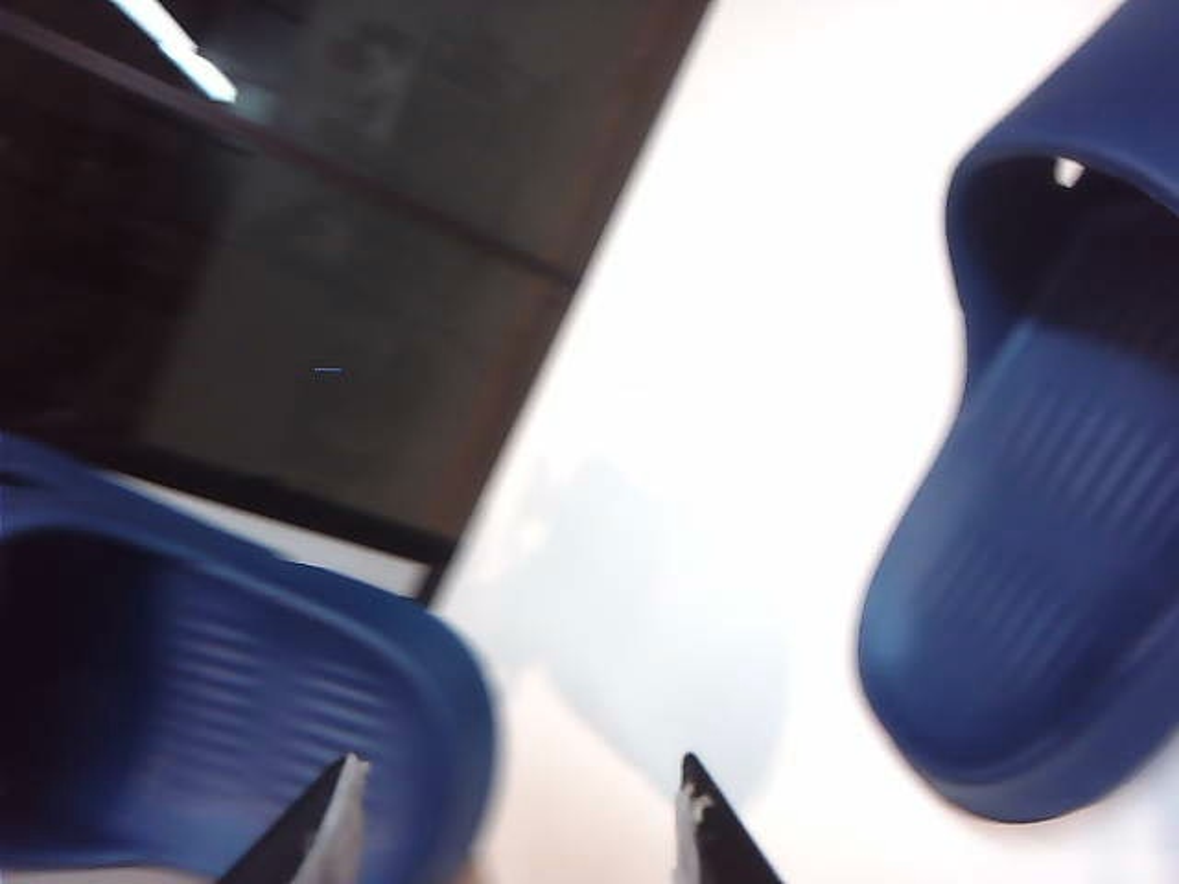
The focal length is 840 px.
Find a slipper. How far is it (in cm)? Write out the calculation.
Position in the image: (1021, 621)
Endpoints: (1018, 107), (1018, 820)
Size in pixels = 820 − 107 = 713 px
True size ≈ 17.7 cm
Depth = focal length × true size / size in pixels = 840 × 17.7 / 713 = 20.9 cm
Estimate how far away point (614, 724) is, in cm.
42.0
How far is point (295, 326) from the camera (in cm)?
283.9
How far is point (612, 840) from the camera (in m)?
0.386
